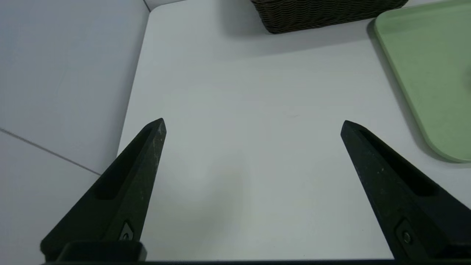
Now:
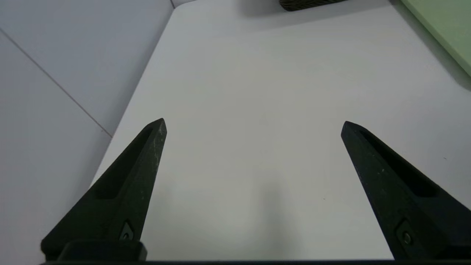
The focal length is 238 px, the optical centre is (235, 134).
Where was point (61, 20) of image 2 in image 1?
[45, 83]
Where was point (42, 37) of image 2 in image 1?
[31, 111]
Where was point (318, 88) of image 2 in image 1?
[300, 138]
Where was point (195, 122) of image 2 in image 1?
[189, 169]
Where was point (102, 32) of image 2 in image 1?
[84, 76]
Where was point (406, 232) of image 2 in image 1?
on the gripper
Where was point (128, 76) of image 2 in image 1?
[114, 109]
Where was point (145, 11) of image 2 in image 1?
[121, 29]
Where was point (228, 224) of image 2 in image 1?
out of view
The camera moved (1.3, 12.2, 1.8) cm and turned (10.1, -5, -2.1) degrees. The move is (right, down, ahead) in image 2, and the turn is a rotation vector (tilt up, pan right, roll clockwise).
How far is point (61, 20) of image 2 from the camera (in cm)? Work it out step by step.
In image 1: (45, 83)
Lens distortion: small
Without the rotation = (45, 83) rotated by (-10.1, 5, 2.1) degrees = (82, 122)
Disparity in y = 122 - 20 = 102 px
Pixels from centre = 122 - 134 = -12 px
Depth = (focal length * move down - pixels from centre * move ahead) / disparity = (238 * 12.2 - (-12) * 1.8) / 102 = (2903.6 - (-21.6)) / 102 = 2925.2 / 102 = 28.7 cm
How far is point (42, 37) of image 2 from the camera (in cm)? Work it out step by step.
In image 1: (31, 111)
Lens distortion: small
Without the rotation = (31, 111) rotated by (-10.1, 5, 2.1) degrees = (65, 147)
Disparity in y = 147 - 37 = 110 px
Pixels from centre = 147 - 134 = 13 px
Depth = (focal length * move down - pixels from centre * move ahead) / disparity = (238 * 12.2 - 13 * 1.8) / 110 = (2903.6 - 23.4) / 110 = 2880.2 / 110 = 26.2 cm
